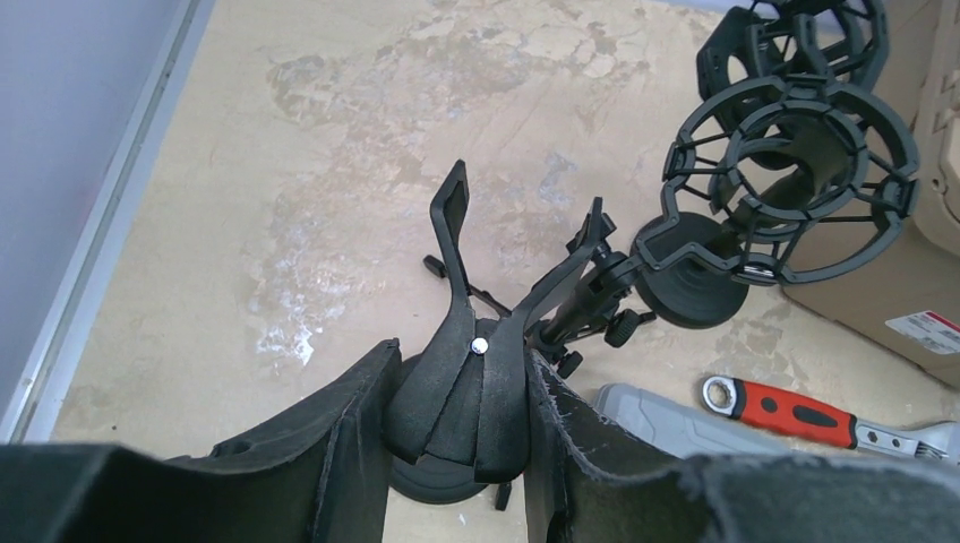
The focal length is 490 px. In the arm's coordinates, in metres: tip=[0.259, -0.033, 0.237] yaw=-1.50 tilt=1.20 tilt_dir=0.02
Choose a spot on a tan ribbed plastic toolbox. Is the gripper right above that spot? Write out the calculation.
Tan ribbed plastic toolbox: pixel (894, 300)
Going straight down, the gripper lands at: (461, 355)
Gap right in the picture ≈ 0.350 m
Gap up in the picture ≈ 0.083 m
Picture right, in the arm's axes = (cos(yaw), sin(yaw)) = (cos(-1.50), sin(-1.50)) = (0.071, -0.997)
Picture up, in the arm's axes = (-sin(yaw), cos(yaw)) = (0.997, 0.071)
Move = gap right × picture right + gap up × picture up = 0.350 × (0.071, -0.997) + 0.083 × (0.997, 0.071) = (0.108, -0.343) m
New position = tip + move = (0.259, -0.033) + (0.108, -0.343) = (0.367, -0.376) m
Length of the move = √(0.108² + (-0.343)²) = 0.360 m
Lined up (within 0.02 m)? 0.360 ≥ 0.02, so no
